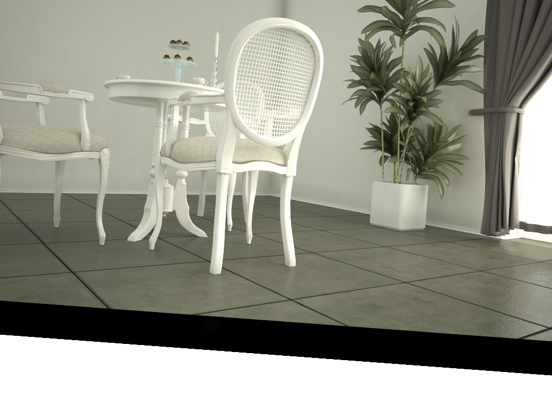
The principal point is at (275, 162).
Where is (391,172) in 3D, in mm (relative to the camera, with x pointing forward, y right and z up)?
(4451, 1081, -101)

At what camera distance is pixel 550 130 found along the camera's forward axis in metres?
3.27

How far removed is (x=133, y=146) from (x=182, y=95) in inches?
121

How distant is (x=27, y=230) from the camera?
2.56m

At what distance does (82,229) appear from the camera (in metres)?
2.73

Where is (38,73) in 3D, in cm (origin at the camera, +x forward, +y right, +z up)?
(439, -219, 81)

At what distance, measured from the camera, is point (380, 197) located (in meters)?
3.78

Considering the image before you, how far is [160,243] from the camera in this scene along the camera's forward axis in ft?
8.16

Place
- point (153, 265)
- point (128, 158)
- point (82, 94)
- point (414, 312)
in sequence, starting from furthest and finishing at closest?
point (128, 158) → point (82, 94) → point (153, 265) → point (414, 312)

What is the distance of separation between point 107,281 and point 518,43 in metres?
3.01

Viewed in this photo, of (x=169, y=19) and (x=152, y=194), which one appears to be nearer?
(x=152, y=194)

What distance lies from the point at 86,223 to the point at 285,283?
159 cm

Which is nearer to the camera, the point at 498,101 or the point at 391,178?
the point at 498,101

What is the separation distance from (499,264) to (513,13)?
181 cm

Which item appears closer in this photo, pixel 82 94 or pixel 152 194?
pixel 82 94

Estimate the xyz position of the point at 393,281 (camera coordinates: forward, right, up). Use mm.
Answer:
(2026, 501, -509)

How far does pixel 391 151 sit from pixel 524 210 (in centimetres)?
108

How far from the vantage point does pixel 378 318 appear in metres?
1.53

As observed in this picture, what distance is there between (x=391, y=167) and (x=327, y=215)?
2.55ft

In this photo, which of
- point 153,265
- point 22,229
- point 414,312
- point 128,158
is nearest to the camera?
point 414,312

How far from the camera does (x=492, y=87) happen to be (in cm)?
351

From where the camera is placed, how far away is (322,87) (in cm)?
531

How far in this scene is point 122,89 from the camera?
95.6 inches
